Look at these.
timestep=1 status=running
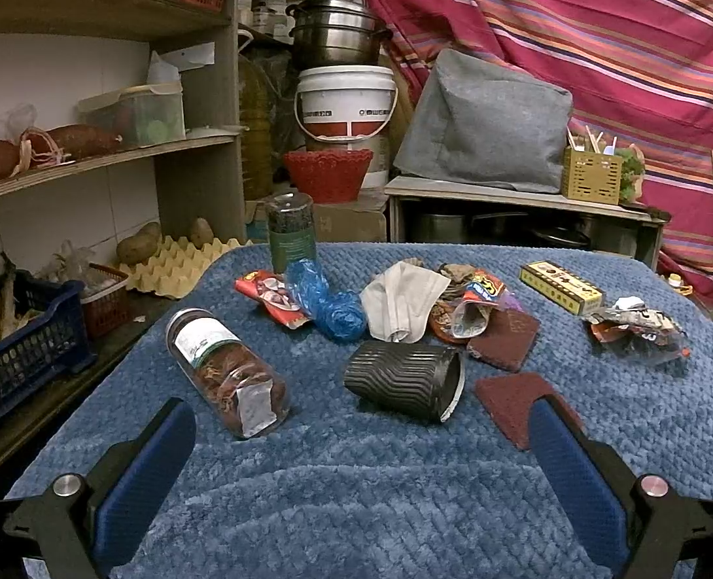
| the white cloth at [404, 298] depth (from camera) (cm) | 40.7 |
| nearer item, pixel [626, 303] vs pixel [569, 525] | pixel [569, 525] |
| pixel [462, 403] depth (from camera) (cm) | 31.5 |
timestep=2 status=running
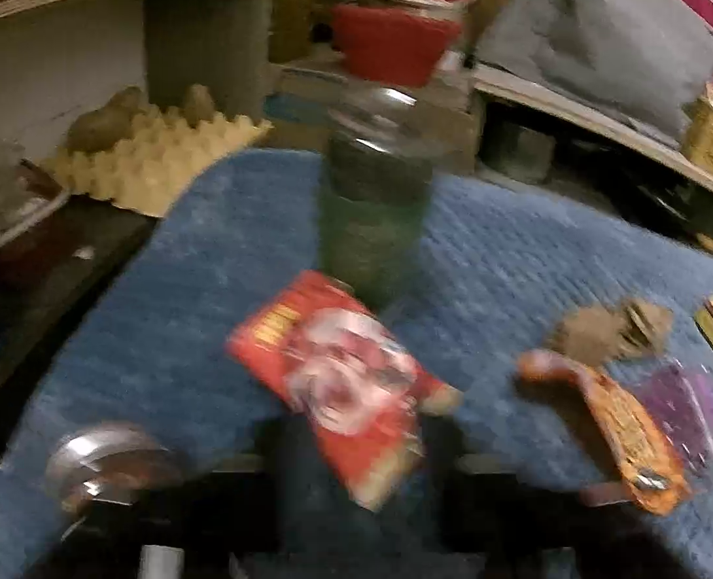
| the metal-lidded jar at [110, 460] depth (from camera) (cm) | 11.3 |
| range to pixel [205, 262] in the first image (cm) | 82.8 |
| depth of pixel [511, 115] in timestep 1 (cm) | 91.7 |
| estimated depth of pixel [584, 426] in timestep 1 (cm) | 27.0 |
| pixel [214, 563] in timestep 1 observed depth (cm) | 18.0 |
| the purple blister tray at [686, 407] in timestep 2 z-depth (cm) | 20.0 |
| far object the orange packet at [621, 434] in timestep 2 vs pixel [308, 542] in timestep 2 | orange packet at [621, 434] in timestep 2 |
